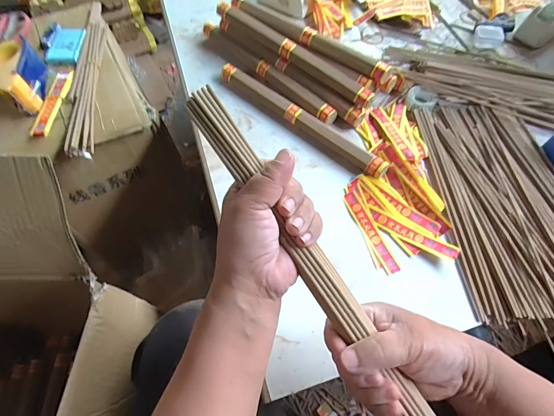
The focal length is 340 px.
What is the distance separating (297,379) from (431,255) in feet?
0.702

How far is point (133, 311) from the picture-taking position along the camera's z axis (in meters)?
0.457

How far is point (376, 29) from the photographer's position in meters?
0.650

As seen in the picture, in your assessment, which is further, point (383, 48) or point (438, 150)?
point (383, 48)

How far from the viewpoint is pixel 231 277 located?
0.238m

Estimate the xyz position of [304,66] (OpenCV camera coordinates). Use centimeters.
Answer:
(4.4, -22.7, 54.1)

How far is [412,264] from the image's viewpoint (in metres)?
0.409

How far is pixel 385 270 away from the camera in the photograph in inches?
15.98

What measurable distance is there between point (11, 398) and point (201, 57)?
0.734m

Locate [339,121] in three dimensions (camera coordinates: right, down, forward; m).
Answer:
(0.098, -0.136, 0.527)

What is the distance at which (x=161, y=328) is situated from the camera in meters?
0.378

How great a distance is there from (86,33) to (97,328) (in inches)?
23.58

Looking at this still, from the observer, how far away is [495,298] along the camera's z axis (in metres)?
0.380

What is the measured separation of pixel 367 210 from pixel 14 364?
29.18 inches

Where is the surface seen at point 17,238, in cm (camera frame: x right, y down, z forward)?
(-30.1, 3.5, 38.8)

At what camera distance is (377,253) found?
0.417 meters

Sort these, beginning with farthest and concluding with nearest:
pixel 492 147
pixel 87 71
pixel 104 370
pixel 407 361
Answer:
pixel 87 71, pixel 492 147, pixel 104 370, pixel 407 361

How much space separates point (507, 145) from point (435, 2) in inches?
15.68

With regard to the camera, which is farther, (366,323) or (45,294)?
(45,294)

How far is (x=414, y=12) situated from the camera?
66.3cm

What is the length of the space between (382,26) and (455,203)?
1.344 ft

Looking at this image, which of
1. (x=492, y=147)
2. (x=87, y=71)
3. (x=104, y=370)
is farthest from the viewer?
(x=87, y=71)

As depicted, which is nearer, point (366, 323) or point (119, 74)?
point (366, 323)
